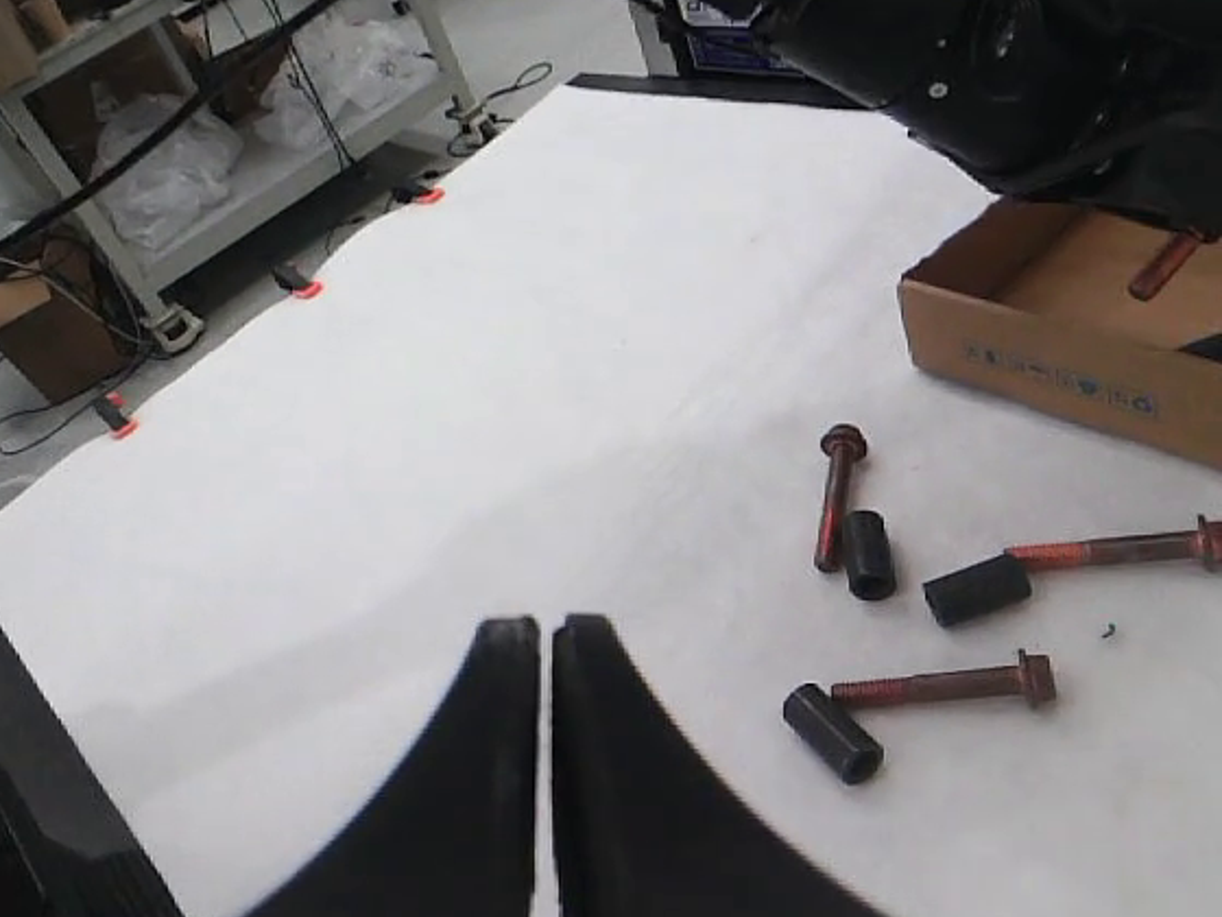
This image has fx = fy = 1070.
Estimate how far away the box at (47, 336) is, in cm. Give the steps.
Physical size ≈ 27.8 cm
Opposite edges: (13, 274), (80, 394)
Size in pixels = sqrt((80 - 13)^2 + (394 - 274)^2) = 137 px
Distance = focal length * physical size / size in pixels = 1070 * 27.8 / 137 = 217.1 cm
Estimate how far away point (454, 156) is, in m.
2.630
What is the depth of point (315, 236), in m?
2.571
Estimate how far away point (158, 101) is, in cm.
246.2
